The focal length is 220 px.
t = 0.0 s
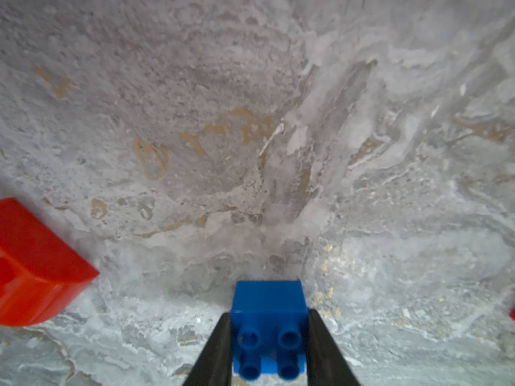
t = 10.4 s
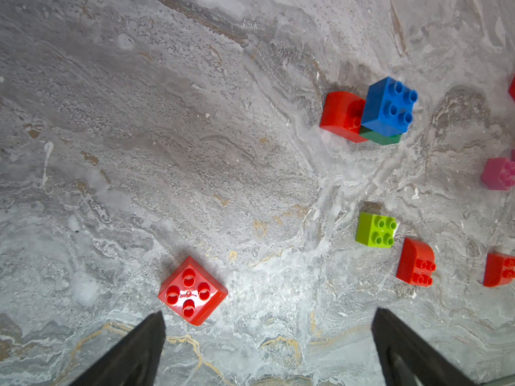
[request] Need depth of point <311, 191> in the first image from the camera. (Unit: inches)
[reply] About 3.6 inches
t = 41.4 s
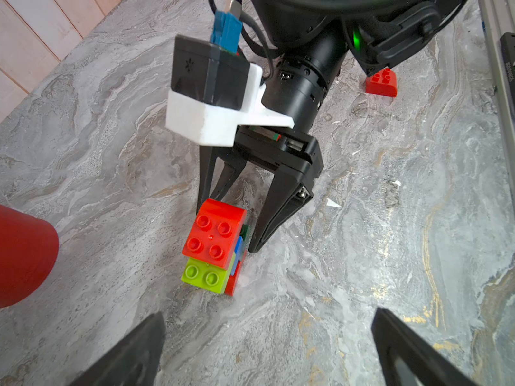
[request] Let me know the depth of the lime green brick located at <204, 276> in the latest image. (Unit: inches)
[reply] About 6.3 inches
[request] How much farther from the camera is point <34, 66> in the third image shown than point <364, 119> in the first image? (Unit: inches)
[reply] 10.8 inches
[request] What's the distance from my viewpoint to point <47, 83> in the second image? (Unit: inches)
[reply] About 5.9 inches
